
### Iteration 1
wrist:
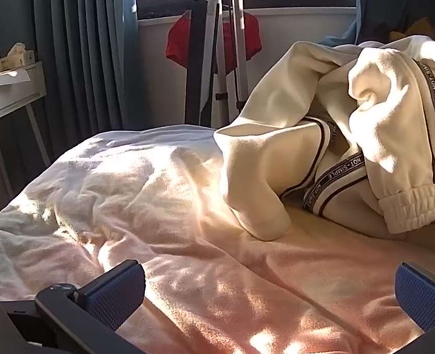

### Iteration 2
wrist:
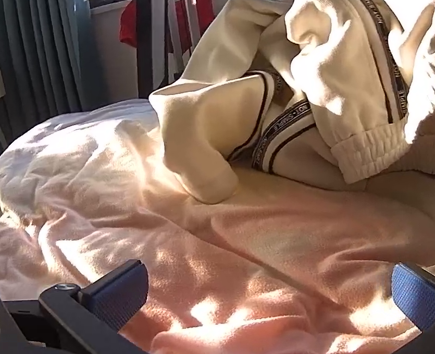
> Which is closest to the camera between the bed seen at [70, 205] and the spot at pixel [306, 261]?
The spot at pixel [306, 261]
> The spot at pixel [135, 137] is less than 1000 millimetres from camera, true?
Yes
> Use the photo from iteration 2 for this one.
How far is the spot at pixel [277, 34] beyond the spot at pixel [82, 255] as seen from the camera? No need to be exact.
Approximately 128 millimetres
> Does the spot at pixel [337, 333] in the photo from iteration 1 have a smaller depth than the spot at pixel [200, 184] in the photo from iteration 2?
Yes
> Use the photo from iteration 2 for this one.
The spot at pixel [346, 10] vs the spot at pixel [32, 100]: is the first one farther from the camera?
No
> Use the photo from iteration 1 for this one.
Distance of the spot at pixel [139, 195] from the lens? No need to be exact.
Approximately 473 millimetres
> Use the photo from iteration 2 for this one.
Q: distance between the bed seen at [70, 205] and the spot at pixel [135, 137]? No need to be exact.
Approximately 152 millimetres
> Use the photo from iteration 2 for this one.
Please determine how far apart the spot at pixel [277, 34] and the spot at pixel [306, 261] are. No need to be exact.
Approximately 275 millimetres
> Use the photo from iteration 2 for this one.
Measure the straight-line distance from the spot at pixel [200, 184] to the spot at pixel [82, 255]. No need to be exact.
Approximately 128 millimetres
